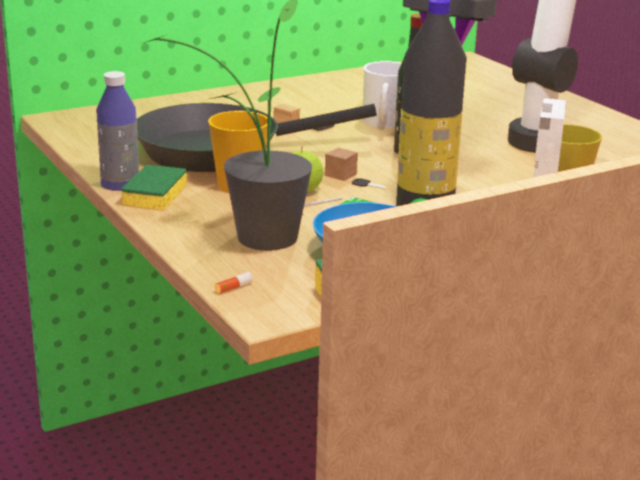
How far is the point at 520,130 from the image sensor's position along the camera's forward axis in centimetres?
189.7

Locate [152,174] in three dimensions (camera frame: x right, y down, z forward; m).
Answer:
(-0.253, -0.099, 1.691)

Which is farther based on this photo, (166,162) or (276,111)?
(276,111)

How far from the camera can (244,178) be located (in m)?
1.474

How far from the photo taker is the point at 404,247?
3.603ft

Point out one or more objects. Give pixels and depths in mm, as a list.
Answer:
- pan [196, 135]: 1923 mm
- bottle [116, 134]: 1663 mm

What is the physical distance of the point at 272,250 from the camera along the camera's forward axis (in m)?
1.526

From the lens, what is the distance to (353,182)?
1.749 metres

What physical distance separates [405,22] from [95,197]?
3.008 ft

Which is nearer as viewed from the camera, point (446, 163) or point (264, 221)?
point (264, 221)

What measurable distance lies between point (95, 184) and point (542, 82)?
0.747 m

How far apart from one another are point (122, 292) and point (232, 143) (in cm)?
70.0

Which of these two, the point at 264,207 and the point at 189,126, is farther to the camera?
the point at 189,126

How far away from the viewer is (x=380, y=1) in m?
2.299

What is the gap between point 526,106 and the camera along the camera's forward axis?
189.7cm

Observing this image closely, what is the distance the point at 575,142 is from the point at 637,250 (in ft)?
1.643

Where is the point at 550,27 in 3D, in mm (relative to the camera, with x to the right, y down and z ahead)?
(377, -348, 1833)

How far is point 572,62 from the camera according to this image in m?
1.863
